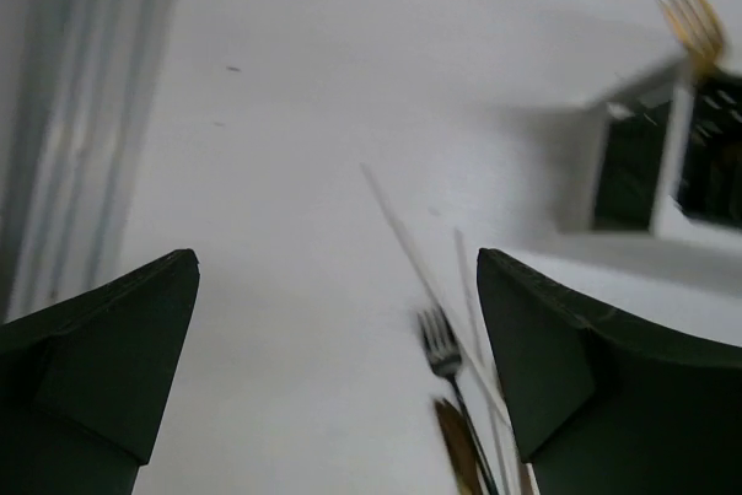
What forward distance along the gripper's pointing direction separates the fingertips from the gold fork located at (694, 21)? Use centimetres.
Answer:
14cm
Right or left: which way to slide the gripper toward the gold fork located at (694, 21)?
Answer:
right
